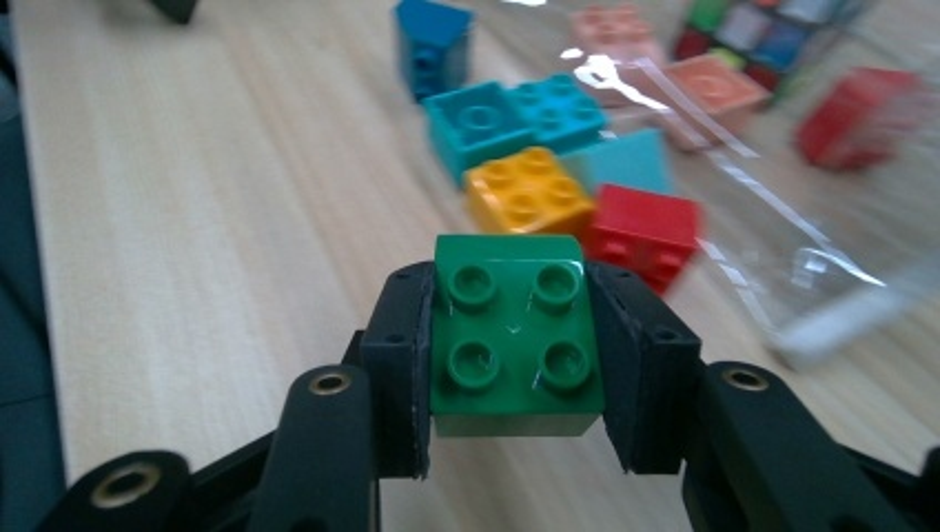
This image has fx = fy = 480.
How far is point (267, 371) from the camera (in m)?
0.141
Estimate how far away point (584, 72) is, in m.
0.221
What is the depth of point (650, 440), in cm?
7.3
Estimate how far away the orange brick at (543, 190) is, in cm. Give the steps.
Physical span ≈ 4.1 cm
Opposite edges: (466, 187), (585, 193)
Span in the image = √((585 - 466)² + (193 - 187)²) = 119 px
Depth = focal length × physical span / span in the image = 480 × 4.1 / 119 = 16.5 cm
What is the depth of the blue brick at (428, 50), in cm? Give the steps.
Physical span ≈ 3.0 cm
Opposite edges: (397, 50), (468, 50)
Span in the image = 468 - 397 = 71 px
Depth = focal length × physical span / span in the image = 480 × 3.0 / 71 = 20.3 cm
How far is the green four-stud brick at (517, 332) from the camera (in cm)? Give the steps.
Physical span ≈ 4.1 cm
Opposite edges: (517, 236), (517, 435)
Span in the image = 435 - 236 = 199 px
Depth = focal length × physical span / span in the image = 480 × 4.1 / 199 = 9.9 cm
